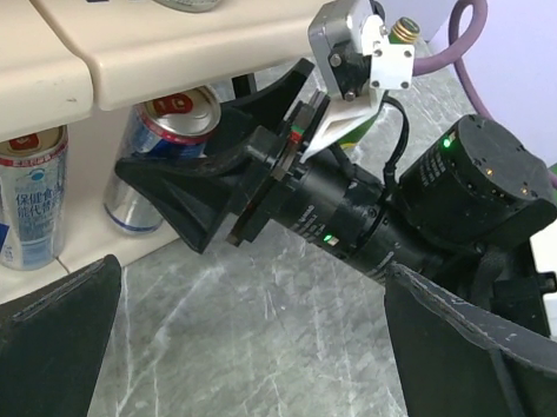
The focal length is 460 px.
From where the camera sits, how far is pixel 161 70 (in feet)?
0.752

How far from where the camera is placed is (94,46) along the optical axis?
0.694 feet

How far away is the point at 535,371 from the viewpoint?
0.220 feet

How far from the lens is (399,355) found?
133mm

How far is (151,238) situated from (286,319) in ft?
0.487

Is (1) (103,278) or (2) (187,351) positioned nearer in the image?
(1) (103,278)

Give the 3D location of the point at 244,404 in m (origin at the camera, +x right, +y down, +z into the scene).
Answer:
(-0.028, 0.162, 0.377)

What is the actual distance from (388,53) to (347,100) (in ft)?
0.101

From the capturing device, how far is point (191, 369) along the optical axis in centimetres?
37.5

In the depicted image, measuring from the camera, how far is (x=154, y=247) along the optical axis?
417 mm

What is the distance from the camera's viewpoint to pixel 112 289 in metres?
0.143

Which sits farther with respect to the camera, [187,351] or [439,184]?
[187,351]

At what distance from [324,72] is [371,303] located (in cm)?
32.4

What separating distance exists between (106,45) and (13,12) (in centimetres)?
4.1

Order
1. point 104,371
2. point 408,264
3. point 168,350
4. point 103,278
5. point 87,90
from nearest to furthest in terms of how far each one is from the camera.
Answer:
1. point 103,278
2. point 87,90
3. point 408,264
4. point 104,371
5. point 168,350

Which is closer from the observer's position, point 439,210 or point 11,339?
point 11,339

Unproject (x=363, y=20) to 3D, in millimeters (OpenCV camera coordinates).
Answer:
(41, -90, 224)

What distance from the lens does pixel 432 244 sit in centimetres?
28.1

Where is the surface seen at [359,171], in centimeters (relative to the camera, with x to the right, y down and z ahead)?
(5.0, -2.3, 28.7)

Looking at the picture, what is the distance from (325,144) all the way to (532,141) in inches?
29.18

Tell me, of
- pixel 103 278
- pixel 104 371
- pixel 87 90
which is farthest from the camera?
pixel 104 371

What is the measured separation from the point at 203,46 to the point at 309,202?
0.104 m

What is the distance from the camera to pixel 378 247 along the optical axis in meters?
0.278
